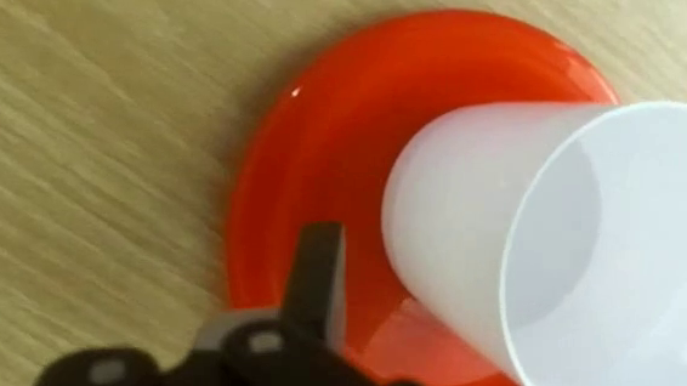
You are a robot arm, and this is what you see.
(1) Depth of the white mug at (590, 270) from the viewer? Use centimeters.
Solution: Approx. 25 centimeters.
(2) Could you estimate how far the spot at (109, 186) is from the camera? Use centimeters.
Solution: Approx. 24 centimeters.
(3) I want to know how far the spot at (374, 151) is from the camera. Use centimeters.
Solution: Approx. 25 centimeters.
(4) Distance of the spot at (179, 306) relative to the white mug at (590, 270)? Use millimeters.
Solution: Approx. 116 millimeters.
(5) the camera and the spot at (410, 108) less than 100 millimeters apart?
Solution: No.
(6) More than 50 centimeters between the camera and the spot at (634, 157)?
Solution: No.
